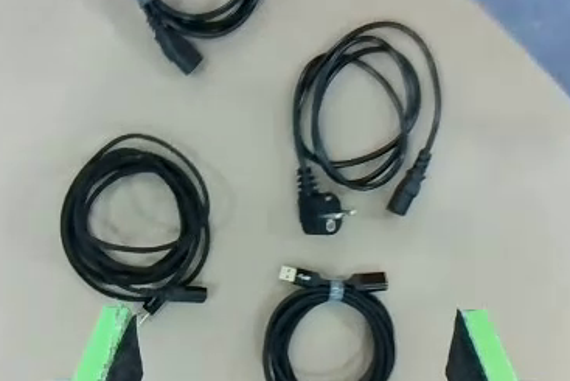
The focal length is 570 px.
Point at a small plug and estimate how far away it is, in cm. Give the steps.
Location: (409, 187)
Edge pixels: (394, 212), (430, 153)
Apparent span = sqrt((430 - 394)^2 + (212 - 153)^2) = 69 px
Real span ≈ 6.3 cm
Distance = focal length * real span / apparent span = 570 * 6.3 / 69 = 52.0 cm
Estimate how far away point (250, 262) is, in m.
0.49
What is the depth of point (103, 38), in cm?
49.5
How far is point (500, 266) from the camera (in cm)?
52.1
